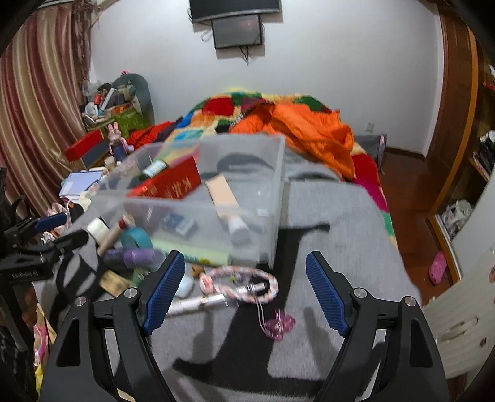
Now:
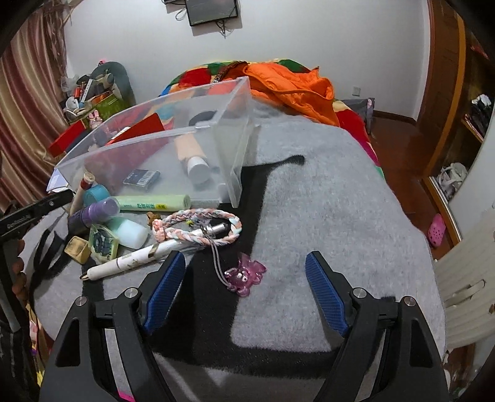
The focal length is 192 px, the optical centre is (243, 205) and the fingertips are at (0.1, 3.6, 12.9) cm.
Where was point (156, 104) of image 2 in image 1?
[192, 147]
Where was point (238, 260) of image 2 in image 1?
[275, 314]
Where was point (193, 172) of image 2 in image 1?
[235, 233]
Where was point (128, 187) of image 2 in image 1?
[166, 230]
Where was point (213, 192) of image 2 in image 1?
[251, 251]
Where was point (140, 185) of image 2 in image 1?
[179, 232]
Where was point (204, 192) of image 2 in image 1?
[242, 249]
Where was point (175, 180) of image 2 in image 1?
[214, 233]
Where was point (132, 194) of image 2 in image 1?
[172, 241]
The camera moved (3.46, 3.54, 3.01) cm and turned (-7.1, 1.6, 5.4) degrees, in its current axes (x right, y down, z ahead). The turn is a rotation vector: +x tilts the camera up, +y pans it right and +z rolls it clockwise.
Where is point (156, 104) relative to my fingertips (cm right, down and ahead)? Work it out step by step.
Match in image 1: (192, 147)
Lens distortion: too large to triangulate
Depth by eye ≈ 24.9 cm
Right of the camera ≈ -13.8 cm
Down from the camera ≈ -15.8 cm
Offset = (right, down, depth) - fingertips = (-13.8, -15.8, 24.9) - (0.1, 3.6, 12.9) = (-13.9, -19.4, 12.0) cm
Between the fingers? no
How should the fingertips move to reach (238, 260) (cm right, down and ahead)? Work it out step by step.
Match in image 1: (275, 314)
Lens distortion: too large to triangulate
Depth by eye ≈ 12.7 cm
Right of the camera ≈ -0.4 cm
Down from the camera ≈ 3.8 cm
Offset = (right, down, depth) - fingertips = (-0.4, 3.8, 12.7) - (0.1, 3.6, 12.9) = (-0.5, 0.2, -0.2) cm
Between the fingers? yes
